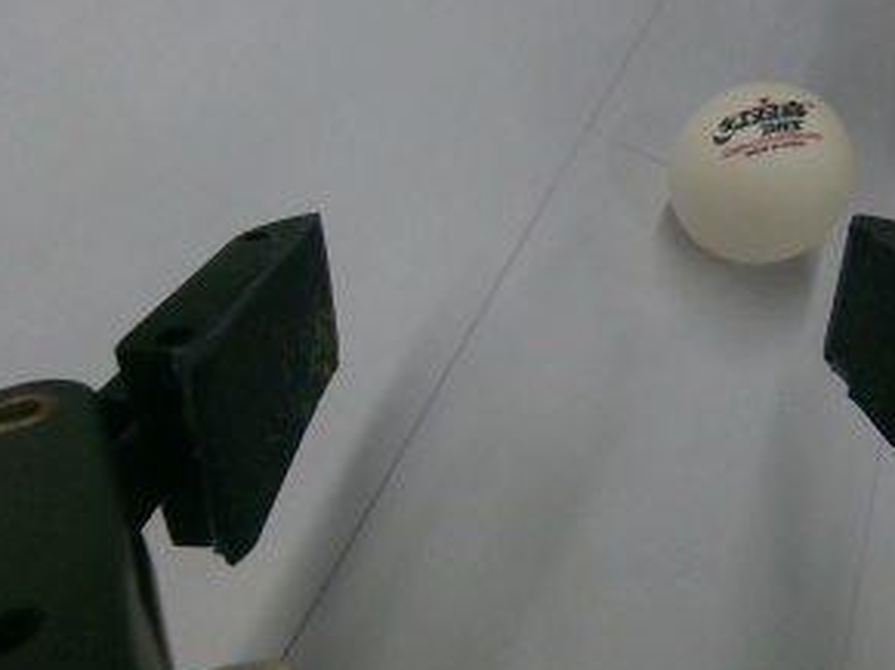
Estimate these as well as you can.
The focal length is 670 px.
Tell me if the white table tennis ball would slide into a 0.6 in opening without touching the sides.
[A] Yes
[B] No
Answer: B
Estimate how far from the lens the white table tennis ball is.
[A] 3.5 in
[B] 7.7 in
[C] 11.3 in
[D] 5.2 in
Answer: D
